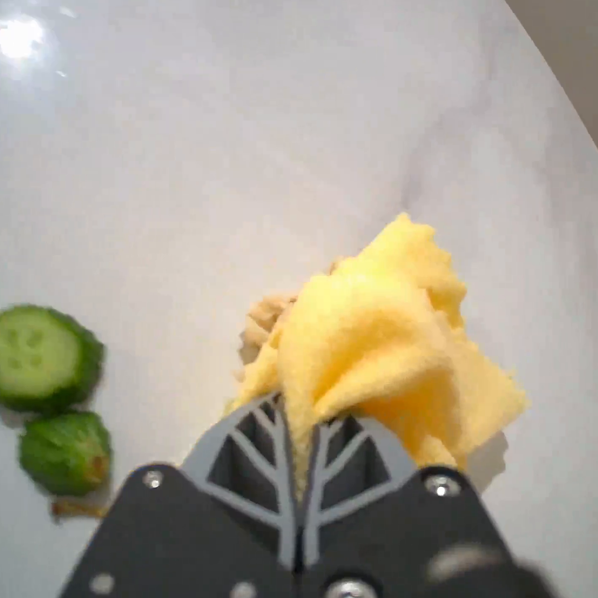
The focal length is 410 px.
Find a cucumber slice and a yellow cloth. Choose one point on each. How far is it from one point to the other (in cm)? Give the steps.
Cucumber slice: pixel (43, 359), depth ≈ 9.0 cm
Yellow cloth: pixel (371, 339), depth ≈ 10.0 cm
Gap across the image ≈ 7.8 cm
Depth gap = 10.0 - 9.0 = 1.0 cm
Distance = √(gap across the image² + depth gap²) = √(7.8² + 1.0²) = 7.9 cm
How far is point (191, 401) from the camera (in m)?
0.115
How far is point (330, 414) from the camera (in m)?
0.093
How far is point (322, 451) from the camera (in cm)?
8.0
